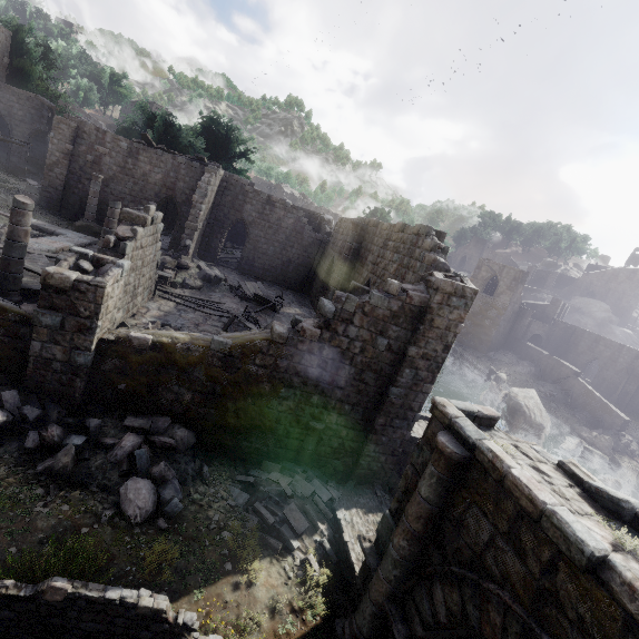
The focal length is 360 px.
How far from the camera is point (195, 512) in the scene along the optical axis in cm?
898

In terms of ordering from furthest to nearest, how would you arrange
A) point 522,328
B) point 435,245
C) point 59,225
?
point 522,328
point 59,225
point 435,245

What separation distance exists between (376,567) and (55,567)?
6000 mm

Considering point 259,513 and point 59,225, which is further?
point 59,225

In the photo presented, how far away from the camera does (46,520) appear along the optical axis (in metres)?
7.33

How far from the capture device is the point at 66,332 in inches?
357

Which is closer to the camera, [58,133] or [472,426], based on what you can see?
[472,426]

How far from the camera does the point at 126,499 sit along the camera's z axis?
817 cm

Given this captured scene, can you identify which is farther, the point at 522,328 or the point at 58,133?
the point at 522,328

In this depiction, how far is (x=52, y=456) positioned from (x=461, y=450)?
349 inches

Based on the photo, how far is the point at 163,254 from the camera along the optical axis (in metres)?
21.7

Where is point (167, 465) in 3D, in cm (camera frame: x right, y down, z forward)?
(-374, 361, 903)

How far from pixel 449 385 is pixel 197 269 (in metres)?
27.3

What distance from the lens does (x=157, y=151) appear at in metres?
25.6

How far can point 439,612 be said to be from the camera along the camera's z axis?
5.99 meters

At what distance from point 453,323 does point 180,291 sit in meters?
14.1

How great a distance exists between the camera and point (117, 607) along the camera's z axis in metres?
5.81

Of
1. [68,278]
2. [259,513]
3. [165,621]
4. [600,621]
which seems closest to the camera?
[600,621]

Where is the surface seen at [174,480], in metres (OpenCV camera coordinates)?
(-3.62, 4.02, 9.15)

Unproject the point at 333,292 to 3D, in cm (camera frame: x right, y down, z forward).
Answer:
(84, -158, 2036)

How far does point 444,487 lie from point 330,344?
5278mm

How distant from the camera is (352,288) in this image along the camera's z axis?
35.5 feet

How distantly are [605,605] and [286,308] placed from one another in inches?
803
